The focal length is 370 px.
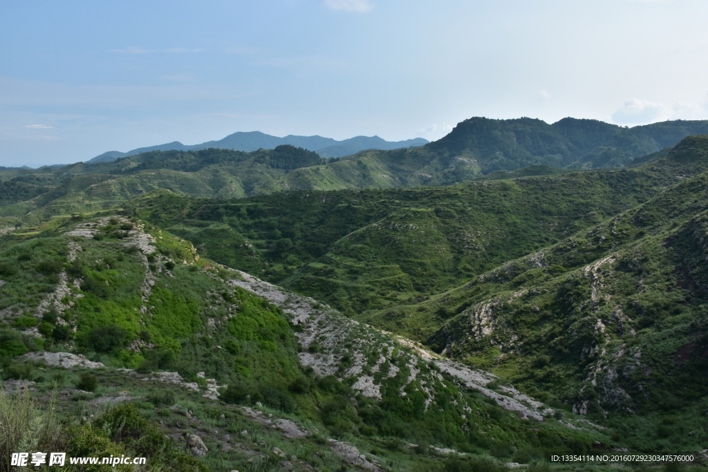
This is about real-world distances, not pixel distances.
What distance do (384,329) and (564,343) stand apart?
35268 millimetres

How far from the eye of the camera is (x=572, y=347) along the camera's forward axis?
5422 centimetres

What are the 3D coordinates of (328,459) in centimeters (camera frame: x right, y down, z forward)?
(-108, 962, 1574)

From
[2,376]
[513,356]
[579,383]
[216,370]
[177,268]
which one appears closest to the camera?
[2,376]

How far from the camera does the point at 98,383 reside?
18.0 meters

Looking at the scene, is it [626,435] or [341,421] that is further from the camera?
[626,435]

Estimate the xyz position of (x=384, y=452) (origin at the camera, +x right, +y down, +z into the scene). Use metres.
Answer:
(1.67, 11.76, 19.86)

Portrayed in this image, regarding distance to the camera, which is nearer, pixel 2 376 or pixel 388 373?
pixel 2 376

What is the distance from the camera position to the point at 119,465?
848cm

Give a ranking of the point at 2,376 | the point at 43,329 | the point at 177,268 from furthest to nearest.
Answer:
the point at 177,268, the point at 43,329, the point at 2,376

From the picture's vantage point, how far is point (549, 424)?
3375cm

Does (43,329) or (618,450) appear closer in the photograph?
(43,329)

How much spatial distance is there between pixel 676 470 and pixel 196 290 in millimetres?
37121

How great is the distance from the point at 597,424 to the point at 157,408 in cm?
4237

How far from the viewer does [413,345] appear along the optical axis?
58.3m

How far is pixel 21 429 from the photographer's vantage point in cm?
824

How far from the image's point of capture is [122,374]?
20422 millimetres

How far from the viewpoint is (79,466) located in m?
8.13

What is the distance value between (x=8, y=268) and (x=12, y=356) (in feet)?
33.0

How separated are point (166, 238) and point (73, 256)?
17817 millimetres

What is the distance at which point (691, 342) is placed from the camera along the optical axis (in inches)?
1676

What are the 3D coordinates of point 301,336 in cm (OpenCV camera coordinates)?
(-511, 988, 3588)

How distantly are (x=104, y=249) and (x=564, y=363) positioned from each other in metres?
59.2
